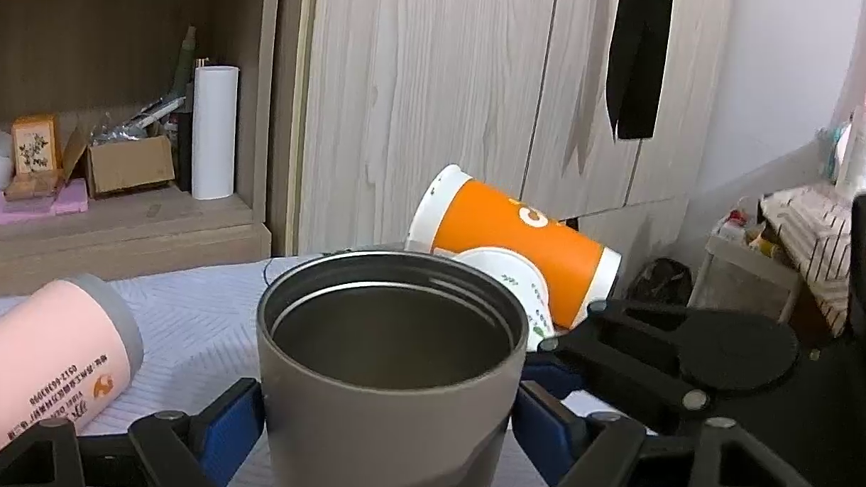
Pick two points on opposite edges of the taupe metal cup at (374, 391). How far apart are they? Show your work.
Actual size: about 6.0 cm
Edges: (262, 387), (513, 398)
Size in pixels = sqrt((513 - 262)^2 + (398 - 387)^2) = 251 px
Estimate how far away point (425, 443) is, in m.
0.110
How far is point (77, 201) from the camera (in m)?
0.609
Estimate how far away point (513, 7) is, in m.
0.658
